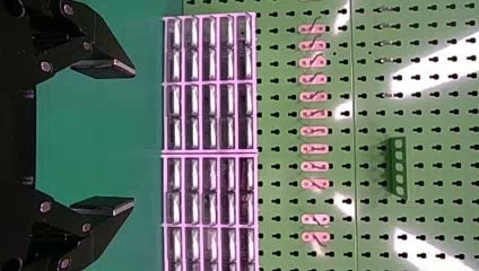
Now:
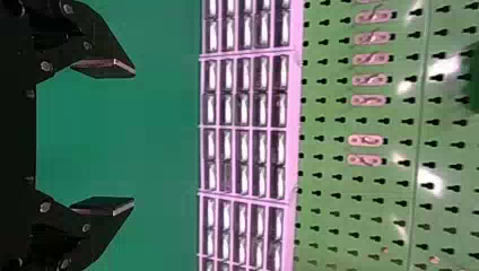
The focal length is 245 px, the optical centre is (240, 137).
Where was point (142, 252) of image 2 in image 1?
out of view
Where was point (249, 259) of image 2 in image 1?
out of view
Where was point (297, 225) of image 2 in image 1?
out of view
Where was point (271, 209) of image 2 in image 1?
out of view
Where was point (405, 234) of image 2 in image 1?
out of view
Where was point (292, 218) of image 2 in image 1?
out of view
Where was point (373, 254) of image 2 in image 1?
out of view
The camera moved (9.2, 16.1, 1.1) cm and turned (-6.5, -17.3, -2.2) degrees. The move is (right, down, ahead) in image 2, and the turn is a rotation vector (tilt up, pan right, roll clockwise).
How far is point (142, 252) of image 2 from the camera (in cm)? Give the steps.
Same point in image 1: out of view, so can't triangulate
Estimated depth ~ 46.7 cm
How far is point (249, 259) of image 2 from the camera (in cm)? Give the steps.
Same point in image 1: out of view, so can't triangulate
Estimated depth ~ 56.7 cm
